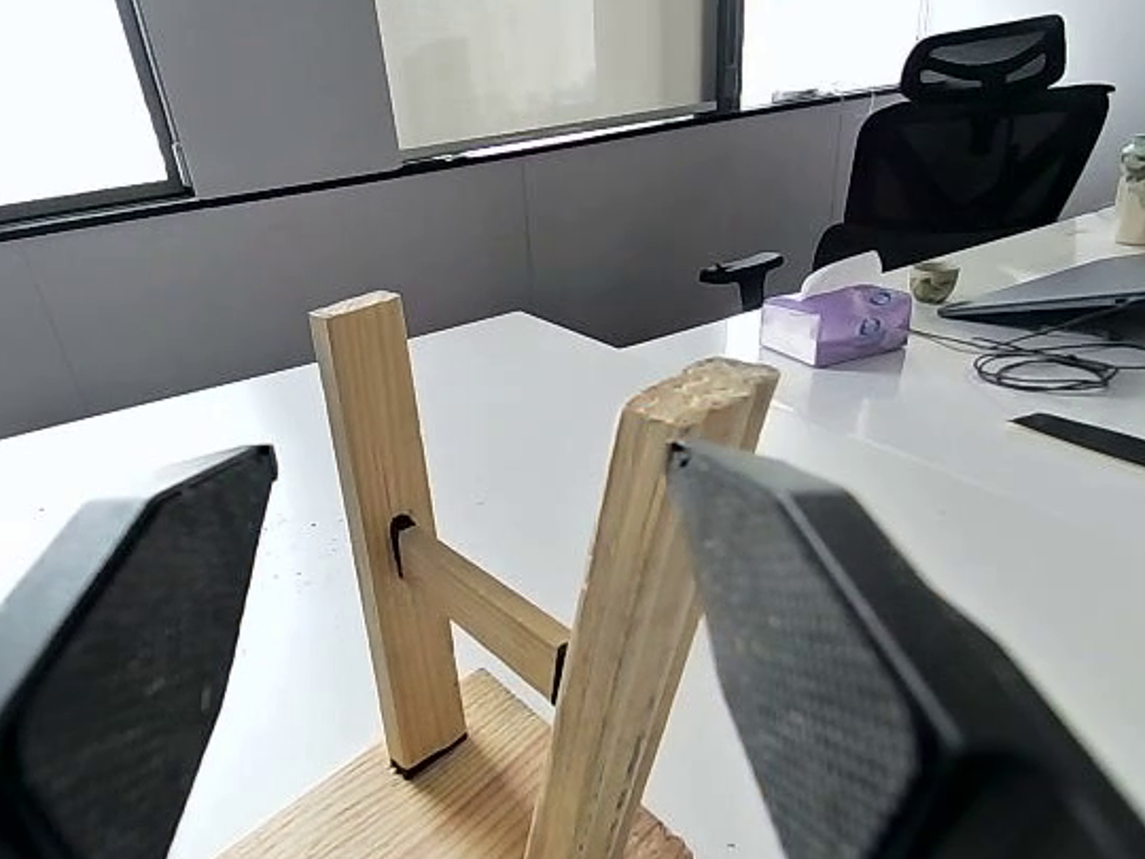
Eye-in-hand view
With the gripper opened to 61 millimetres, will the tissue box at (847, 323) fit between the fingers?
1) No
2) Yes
1
